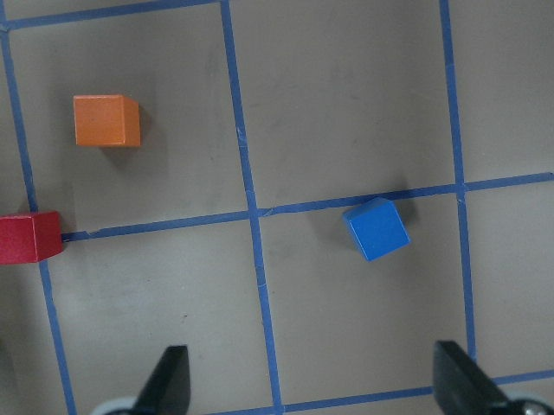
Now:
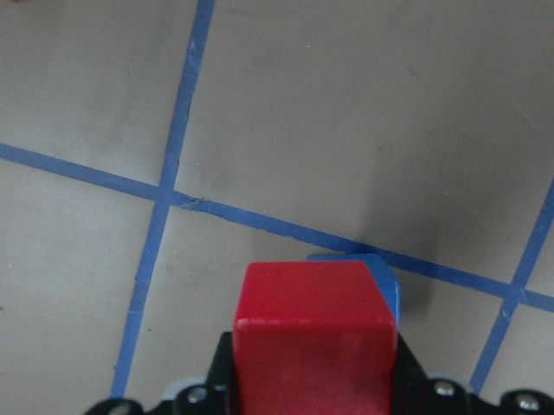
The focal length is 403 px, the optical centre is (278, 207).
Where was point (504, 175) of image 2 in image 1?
[424, 128]
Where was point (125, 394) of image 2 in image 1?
[273, 337]
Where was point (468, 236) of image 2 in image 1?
[421, 167]
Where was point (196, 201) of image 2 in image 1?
[271, 209]
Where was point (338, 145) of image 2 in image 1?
[332, 149]
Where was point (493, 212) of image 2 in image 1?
[428, 149]
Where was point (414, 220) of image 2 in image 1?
[389, 171]
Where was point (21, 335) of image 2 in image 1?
[202, 327]
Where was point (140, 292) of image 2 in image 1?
[260, 272]
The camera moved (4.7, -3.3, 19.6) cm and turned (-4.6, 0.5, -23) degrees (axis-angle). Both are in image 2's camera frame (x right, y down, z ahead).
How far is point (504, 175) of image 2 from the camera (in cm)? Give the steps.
Match in image 1: (424, 128)
Lens distortion: small
With the camera's turn undone = (424, 128) rotated by (4.6, -0.5, 23) degrees = (448, 159)
Shift in x = 448 - 504 = -56 px
Pixels from centre = 448 - 278 = 170 px
Depth = (focal length × move right - pixels from centre × move ahead) / shift = (403 × 4.7 - 170 × 19.6) / (-56) = (1894.1 - 3332) / (-56) = -1437.9 / (-56) = 25.7 cm
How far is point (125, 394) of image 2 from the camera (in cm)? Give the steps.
Match in image 1: (273, 337)
Lens distortion: small
With the camera's turn undone = (273, 337) rotated by (4.6, -0.5, 23) degrees = (227, 290)
Shift in y = 290 - 394 = -104 px
Pixels from centre = 290 - 207 = 83 px
Depth = (focal length × move down - pixels from centre × move ahead) / shift = (403 × (-3.3) - 83 × 19.6) / (-104) = (-1329.9 - 1626.8) / (-104) = -2956.7 / (-104) = 28.4 cm
